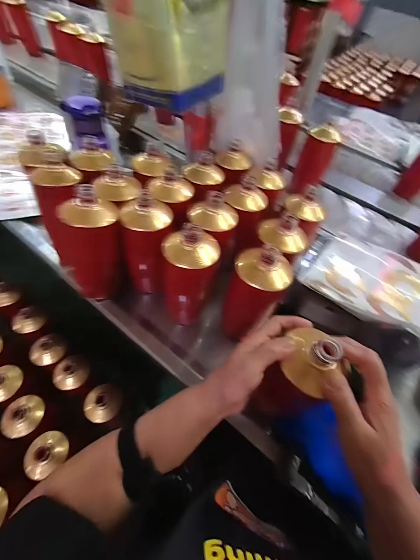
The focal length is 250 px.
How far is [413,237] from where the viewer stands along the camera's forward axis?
0.66 m

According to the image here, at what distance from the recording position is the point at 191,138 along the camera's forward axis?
561 mm

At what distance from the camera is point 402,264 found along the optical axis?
548 mm

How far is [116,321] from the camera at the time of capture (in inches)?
17.74

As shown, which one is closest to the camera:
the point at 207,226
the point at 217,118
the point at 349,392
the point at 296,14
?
the point at 349,392

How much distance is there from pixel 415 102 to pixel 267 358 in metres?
2.44

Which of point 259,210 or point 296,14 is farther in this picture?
point 296,14

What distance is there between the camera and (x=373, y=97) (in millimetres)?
1369

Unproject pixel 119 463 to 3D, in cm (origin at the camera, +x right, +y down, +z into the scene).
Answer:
(-9.6, 19.3, 25.8)

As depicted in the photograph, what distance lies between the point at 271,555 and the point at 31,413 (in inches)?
20.50

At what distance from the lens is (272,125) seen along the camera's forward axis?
487 mm

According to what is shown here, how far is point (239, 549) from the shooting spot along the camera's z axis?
219 mm

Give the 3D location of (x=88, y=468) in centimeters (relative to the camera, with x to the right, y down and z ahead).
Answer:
(-12.6, 19.5, 25.4)

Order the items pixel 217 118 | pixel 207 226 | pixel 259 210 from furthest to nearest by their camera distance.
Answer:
pixel 217 118, pixel 259 210, pixel 207 226

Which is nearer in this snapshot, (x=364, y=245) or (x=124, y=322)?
(x=124, y=322)

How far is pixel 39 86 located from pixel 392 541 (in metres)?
1.57

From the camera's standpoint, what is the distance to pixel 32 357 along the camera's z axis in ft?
1.89

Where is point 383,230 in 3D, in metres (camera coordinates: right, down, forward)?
(0.479, -0.136, 0.678)

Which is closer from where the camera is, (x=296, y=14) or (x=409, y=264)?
(x=409, y=264)

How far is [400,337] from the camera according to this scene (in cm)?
36.6

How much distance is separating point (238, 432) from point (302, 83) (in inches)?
48.12

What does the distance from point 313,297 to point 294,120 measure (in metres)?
0.46

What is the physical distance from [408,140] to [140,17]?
1.07 m
